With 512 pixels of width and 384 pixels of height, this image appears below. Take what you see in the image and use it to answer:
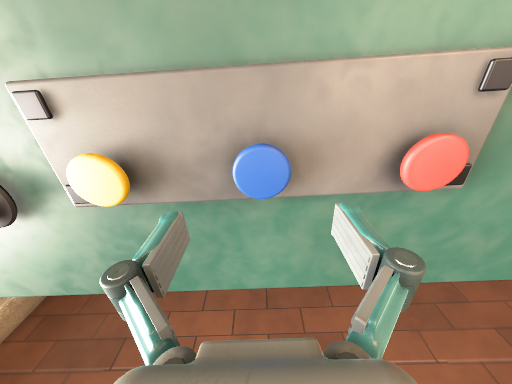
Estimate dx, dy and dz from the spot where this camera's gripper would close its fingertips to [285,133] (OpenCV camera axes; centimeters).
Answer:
(2.6, -7.6, 5.8)

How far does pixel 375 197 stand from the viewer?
0.774ft

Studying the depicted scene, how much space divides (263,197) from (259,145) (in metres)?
0.052

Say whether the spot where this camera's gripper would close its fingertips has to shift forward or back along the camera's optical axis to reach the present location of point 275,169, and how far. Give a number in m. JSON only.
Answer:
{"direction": "forward", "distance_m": 0.053}

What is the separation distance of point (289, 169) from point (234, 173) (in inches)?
2.02

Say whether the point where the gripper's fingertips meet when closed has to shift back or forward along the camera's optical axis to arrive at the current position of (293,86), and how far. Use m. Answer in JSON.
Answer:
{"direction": "forward", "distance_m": 0.039}

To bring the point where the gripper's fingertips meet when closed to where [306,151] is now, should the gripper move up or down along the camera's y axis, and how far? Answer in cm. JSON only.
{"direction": "up", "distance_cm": 6.0}

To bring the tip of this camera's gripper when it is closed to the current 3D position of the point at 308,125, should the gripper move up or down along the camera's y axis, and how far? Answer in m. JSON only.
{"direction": "up", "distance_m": 0.082}

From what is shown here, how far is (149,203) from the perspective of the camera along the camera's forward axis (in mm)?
232

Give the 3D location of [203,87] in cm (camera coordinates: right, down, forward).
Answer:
(-4.5, -9.0, 17.5)

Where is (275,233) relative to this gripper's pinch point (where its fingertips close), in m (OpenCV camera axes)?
(0.023, 0.034, 0.127)

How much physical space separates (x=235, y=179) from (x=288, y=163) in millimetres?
52

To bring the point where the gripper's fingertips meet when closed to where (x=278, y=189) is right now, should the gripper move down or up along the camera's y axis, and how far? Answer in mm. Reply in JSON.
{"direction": "up", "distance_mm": 22}

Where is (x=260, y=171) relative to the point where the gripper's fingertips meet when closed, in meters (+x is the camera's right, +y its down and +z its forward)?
(0.002, -0.039, 0.054)

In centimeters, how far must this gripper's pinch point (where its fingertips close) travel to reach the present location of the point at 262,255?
16.1

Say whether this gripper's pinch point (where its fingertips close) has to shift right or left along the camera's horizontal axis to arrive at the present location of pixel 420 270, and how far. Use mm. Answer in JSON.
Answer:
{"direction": "right", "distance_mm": 62}

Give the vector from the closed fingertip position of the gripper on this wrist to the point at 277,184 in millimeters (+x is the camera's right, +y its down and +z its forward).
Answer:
(19, -27, 60)

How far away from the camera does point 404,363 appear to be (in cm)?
67.9

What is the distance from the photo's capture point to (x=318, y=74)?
170 mm

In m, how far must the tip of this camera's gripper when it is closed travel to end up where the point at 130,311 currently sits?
0.080
